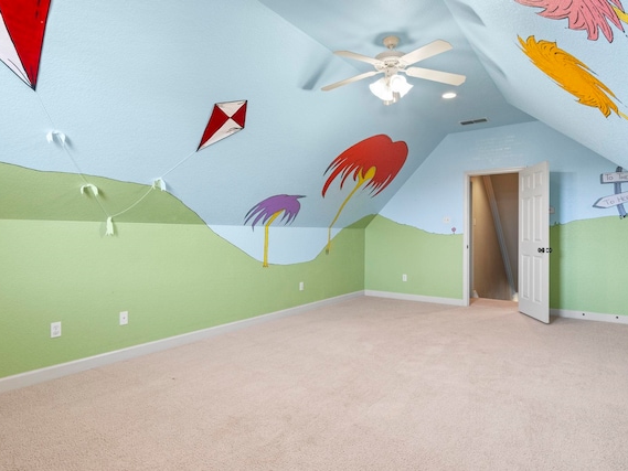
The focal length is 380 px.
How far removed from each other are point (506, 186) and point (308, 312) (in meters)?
4.71

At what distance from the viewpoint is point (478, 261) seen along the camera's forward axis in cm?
663

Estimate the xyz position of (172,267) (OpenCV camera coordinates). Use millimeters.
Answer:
(-1300, 295, 3517)

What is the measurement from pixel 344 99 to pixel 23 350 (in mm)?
3171

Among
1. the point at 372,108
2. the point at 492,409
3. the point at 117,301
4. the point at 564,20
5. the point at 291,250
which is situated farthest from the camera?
the point at 291,250

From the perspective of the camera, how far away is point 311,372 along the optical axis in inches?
112

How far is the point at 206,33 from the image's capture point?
2.27 metres

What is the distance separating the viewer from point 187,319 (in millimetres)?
3644

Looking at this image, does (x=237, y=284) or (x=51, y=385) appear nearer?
(x=51, y=385)

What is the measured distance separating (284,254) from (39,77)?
10.4ft

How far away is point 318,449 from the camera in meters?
1.84

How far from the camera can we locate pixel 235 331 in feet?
13.3

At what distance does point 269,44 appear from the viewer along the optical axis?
2.57 m

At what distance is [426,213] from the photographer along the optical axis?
5.76 m

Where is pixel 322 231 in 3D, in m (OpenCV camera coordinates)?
(0.13, -0.06, 5.44)

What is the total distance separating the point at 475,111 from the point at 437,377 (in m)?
3.27

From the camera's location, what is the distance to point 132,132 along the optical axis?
2.54 meters

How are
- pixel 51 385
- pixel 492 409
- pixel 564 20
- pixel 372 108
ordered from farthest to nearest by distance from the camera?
pixel 372 108, pixel 51 385, pixel 492 409, pixel 564 20

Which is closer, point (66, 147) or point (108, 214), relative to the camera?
point (66, 147)

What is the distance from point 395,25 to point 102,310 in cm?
308

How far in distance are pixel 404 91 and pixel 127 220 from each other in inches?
95.6

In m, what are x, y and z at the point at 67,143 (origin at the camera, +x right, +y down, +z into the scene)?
(-1.52, -0.57, 2.39)

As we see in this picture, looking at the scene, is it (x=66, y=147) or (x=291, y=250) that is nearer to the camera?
(x=66, y=147)
